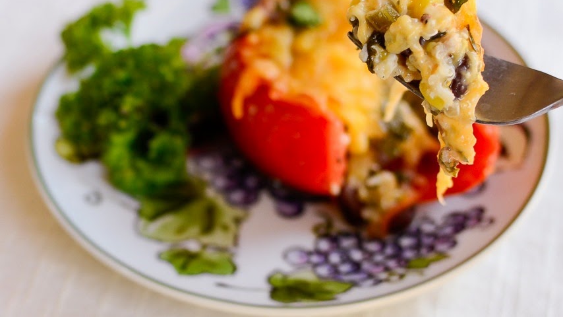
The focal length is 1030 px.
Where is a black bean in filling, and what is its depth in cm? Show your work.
Location: (460, 78)
Edge pixels: (456, 98), (465, 55)
Span in pixels = √((465 − 456)² + (98 − 55)²) = 44 px
Real span ≈ 1.2 cm
Depth = focal length × real span / span in pixels = 1030 × 1.2 / 44 = 28.1 cm
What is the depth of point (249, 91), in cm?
35.8
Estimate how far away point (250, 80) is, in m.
0.358
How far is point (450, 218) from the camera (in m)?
0.345
